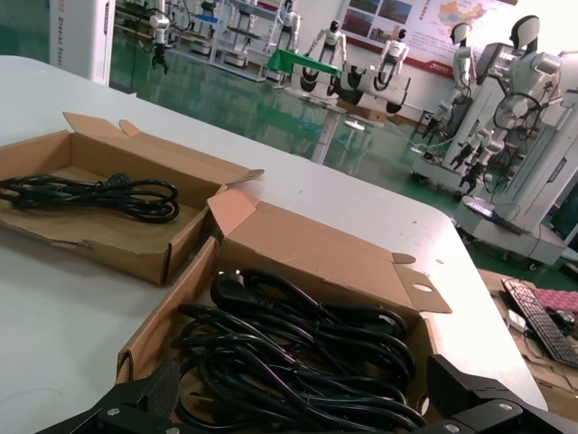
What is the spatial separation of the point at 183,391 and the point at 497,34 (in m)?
5.137

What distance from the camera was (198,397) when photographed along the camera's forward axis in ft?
0.854

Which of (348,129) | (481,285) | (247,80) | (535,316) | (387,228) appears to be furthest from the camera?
(247,80)

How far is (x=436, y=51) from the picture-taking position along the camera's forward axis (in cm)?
437.2

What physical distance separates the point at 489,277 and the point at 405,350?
1234 mm

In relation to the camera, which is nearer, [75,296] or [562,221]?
[75,296]

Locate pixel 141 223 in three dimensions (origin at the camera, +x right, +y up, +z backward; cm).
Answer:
(-18.7, -0.6, -44.2)

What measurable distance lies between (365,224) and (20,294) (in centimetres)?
49.4

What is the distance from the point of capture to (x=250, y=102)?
406.4 centimetres

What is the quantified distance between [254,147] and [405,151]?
3588 millimetres

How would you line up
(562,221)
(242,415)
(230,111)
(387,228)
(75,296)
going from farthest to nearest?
(230,111), (562,221), (387,228), (75,296), (242,415)

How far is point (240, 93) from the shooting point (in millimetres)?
4251

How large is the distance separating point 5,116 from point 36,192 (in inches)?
12.32

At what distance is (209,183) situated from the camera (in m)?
0.495

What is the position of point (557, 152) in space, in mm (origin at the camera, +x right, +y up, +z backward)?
(1402, 350, -1836)

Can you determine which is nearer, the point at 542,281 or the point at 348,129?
the point at 542,281

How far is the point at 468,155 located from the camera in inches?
87.03

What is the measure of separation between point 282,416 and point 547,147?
7.291 ft

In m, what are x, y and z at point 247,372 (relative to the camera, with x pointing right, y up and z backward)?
(-0.032, -0.115, -0.264)

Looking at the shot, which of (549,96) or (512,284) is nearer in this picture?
(512,284)

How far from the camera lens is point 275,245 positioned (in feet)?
1.375

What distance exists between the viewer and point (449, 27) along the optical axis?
4252mm

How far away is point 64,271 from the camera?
1.127 feet
